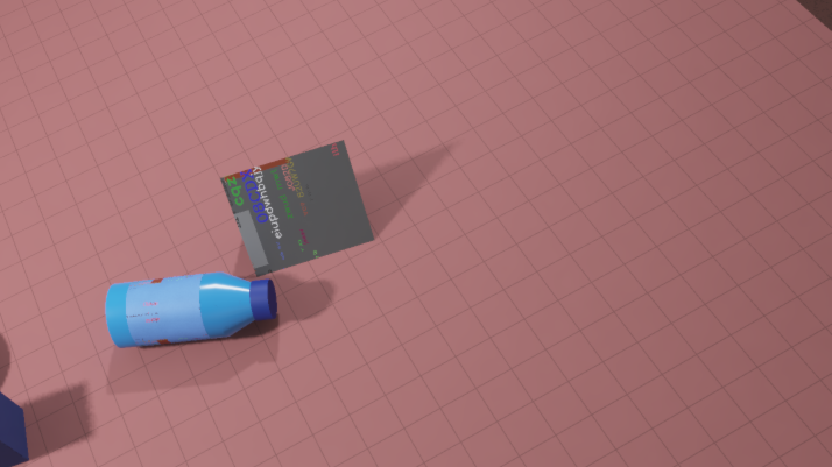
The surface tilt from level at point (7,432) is 90°.
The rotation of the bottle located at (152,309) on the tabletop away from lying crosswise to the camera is 4°.
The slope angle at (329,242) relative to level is 55°.
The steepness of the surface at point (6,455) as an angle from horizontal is 90°.
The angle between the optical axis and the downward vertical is 33°.
